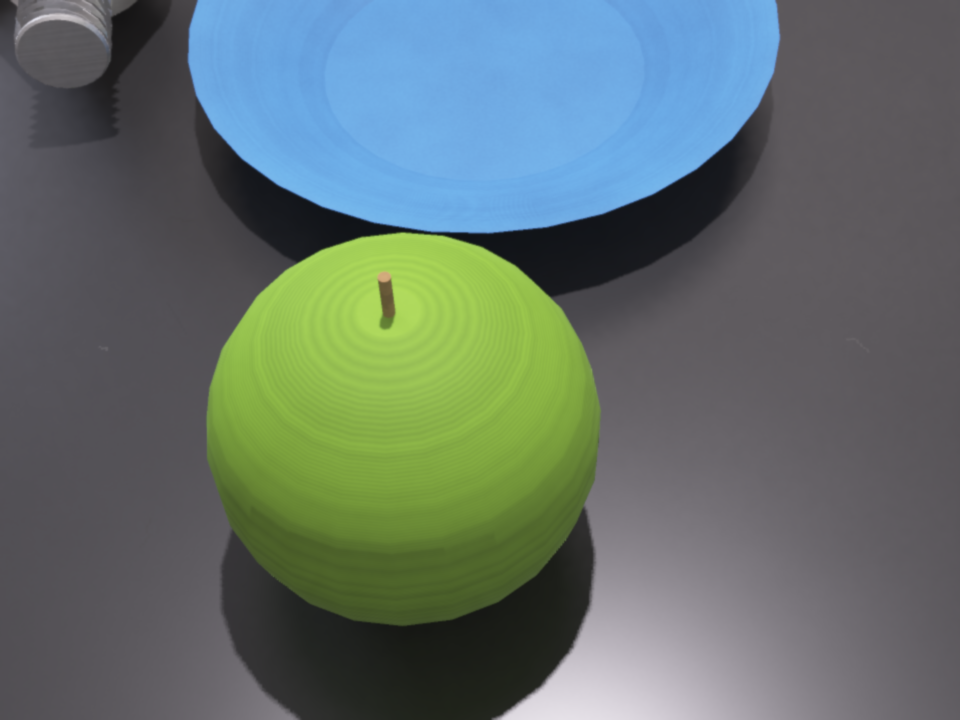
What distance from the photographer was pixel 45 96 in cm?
41.3

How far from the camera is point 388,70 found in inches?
16.07

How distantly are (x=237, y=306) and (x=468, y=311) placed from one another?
11.6 cm

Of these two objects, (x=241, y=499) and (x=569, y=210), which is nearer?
(x=241, y=499)

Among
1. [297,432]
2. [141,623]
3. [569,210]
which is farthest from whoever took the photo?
[569,210]

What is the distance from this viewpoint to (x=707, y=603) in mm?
304

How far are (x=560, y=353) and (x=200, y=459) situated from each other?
0.106 m

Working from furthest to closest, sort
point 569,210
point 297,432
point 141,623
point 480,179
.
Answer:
point 480,179 > point 569,210 > point 141,623 > point 297,432

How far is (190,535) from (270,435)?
0.073 meters

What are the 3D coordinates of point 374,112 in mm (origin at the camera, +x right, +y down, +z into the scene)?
(-30, -71, 397)

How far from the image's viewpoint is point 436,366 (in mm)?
254

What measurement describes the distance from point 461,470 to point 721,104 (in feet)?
0.543

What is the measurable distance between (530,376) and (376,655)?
0.256 ft

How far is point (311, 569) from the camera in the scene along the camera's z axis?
0.862 feet

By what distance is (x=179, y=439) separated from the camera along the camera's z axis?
1.100 ft

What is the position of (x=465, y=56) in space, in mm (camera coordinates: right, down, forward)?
(-4, -90, 411)

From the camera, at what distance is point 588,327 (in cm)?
35.2

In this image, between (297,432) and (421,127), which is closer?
(297,432)

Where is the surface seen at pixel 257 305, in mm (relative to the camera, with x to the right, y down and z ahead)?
(-44, -11, 277)

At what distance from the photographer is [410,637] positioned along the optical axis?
0.301m

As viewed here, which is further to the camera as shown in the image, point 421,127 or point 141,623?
point 421,127

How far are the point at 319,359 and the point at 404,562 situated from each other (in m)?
0.041

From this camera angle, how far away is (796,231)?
369 mm
